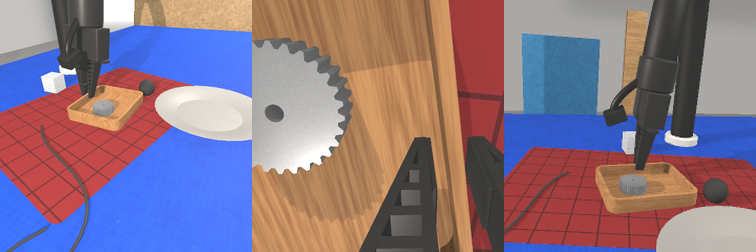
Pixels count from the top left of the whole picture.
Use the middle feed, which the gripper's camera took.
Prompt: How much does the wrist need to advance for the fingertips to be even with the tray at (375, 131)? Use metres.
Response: 0.014

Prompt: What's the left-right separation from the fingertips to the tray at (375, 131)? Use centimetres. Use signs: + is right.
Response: -3.0

